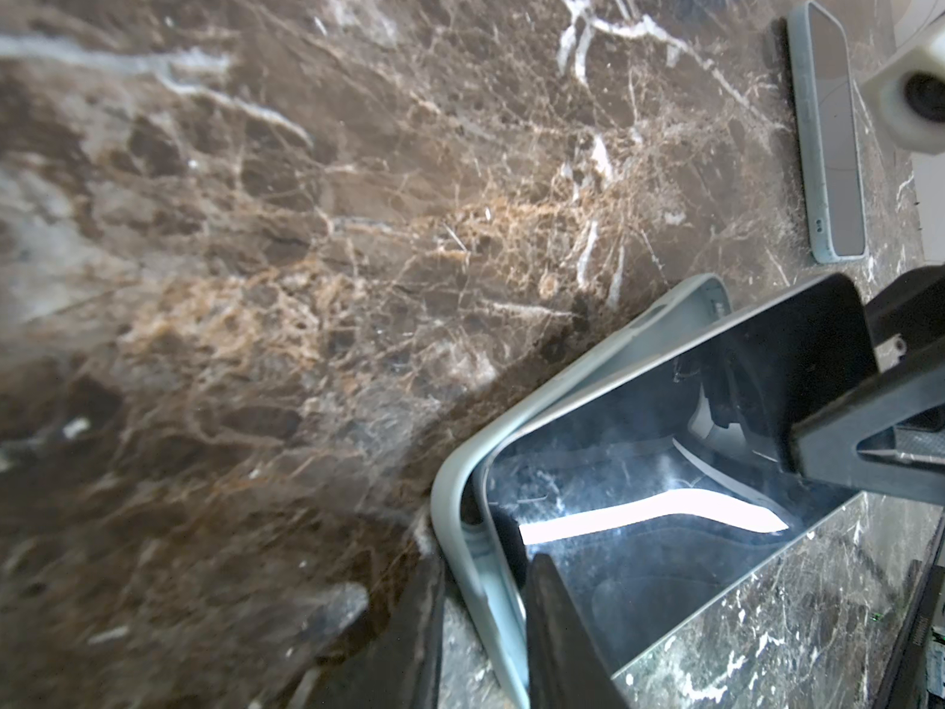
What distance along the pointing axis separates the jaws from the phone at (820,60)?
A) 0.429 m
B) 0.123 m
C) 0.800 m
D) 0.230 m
D
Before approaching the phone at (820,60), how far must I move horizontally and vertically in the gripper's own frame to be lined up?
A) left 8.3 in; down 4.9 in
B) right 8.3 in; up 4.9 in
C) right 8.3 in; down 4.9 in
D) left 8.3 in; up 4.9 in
B
